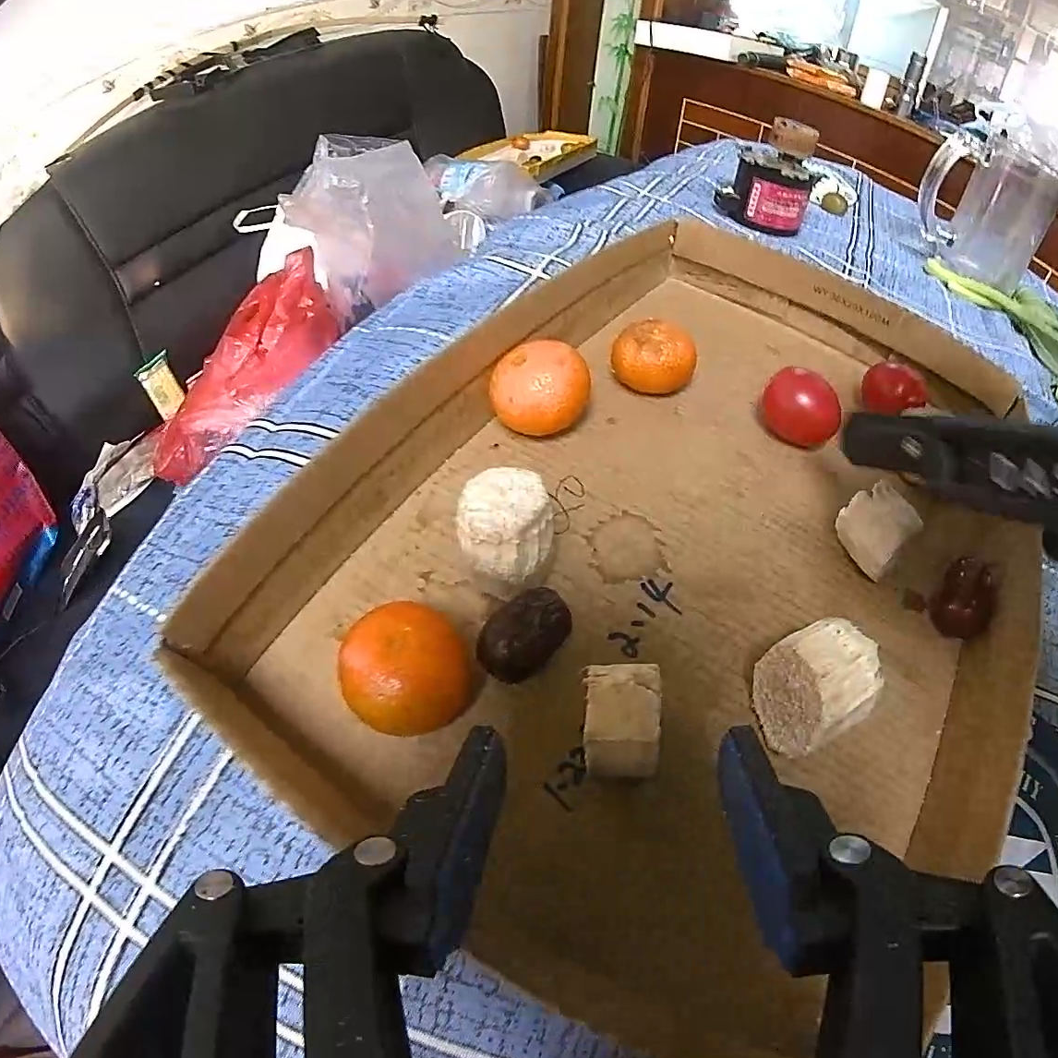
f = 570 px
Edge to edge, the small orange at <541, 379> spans three centimetres.
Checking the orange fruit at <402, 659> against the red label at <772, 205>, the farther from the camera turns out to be the red label.
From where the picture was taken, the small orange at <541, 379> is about eighteen centimetres away.
